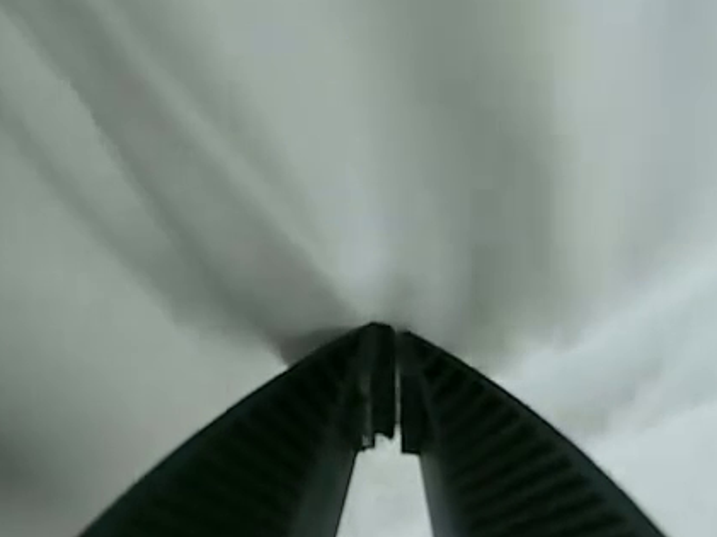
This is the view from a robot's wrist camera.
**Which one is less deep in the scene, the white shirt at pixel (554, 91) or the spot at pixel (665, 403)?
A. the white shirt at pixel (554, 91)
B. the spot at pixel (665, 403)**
A. the white shirt at pixel (554, 91)

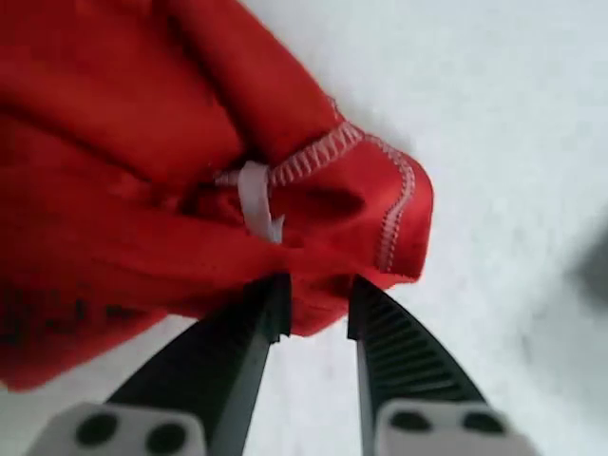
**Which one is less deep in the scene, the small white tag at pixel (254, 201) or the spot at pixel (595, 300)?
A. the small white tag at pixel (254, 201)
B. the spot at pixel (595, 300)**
A. the small white tag at pixel (254, 201)

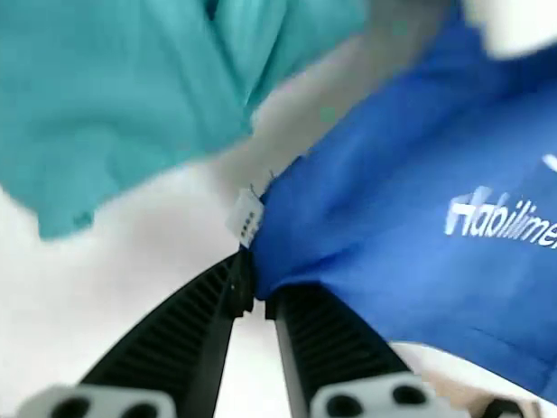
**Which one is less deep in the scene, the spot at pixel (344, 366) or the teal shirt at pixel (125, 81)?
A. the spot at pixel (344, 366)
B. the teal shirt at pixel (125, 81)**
A. the spot at pixel (344, 366)

